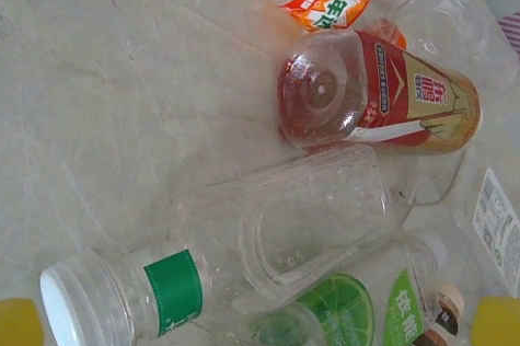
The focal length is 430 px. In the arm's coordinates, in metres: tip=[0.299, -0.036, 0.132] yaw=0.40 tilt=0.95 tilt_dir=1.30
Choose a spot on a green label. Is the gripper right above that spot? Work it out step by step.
Green label: at (174, 277)
Where the gripper would land: (120, 300)
Gap right in the image ≈ 0.018 m
Gap up in the image ≈ 0.007 m
Image right, in the arm's axes = (cos(yaw), sin(yaw)) = (cos(0.40), sin(0.40)) = (0.921, 0.389)
Image up, in the arm's axes = (-sin(yaw), cos(yaw)) = (-0.389, 0.921)
Move = gap right × image right + gap up × image up = 0.018 × (0.921, 0.389) + 0.007 × (-0.389, 0.921) = (0.014, 0.013) m
Goal = tip + move = (0.299, -0.036) + (0.014, 0.013) = (0.313, -0.023) m
Distance to move = √(0.014² + 0.013²) = 0.019 m
Lined up (within 0.02 m)? 0.019 < 0.02, so yes
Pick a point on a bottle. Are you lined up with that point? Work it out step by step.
Bottle: at (260, 235)
Where the gripper would land: (120, 300)
Gap right in the image ≈ 0.052 m
Gap up in the image ≈ 0.023 m
Image right, in the arm's axes = (cos(yaw), sin(yaw)) = (cos(0.40), sin(0.40)) = (0.921, 0.389)
Image up, in the arm's axes = (-sin(yaw), cos(yaw)) = (-0.389, 0.921)
Move = gap right × image right + gap up × image up = 0.052 × (0.921, 0.389) + 0.023 × (-0.389, 0.921) = (0.039, 0.041) m
Goal = tip + move = (0.299, -0.036) + (0.039, 0.041) = (0.338, 0.005) m
Distance to move = √(0.039² + 0.041²) = 0.057 m
Lined up (within 0.02 m)? 0.057 ≥ 0.02, so no
